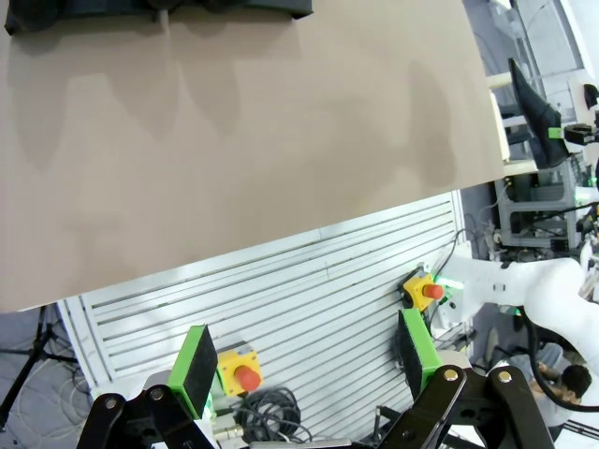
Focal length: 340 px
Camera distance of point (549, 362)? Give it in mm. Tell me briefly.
The range from the camera to point (549, 362) is 2020 mm.
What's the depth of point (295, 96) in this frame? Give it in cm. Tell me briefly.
From where the picture was taken, point (295, 96) is about 52.1 cm away.
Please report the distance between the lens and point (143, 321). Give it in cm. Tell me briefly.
The distance from the camera to point (143, 321) is 53.5 cm.
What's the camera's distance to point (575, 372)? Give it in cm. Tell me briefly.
Point (575, 372) lies at roughly 169.9 cm from the camera.
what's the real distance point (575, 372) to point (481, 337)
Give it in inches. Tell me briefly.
The segment joining point (575, 372) and point (481, 337) has a length of 34.6 in.
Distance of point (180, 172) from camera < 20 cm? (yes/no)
no
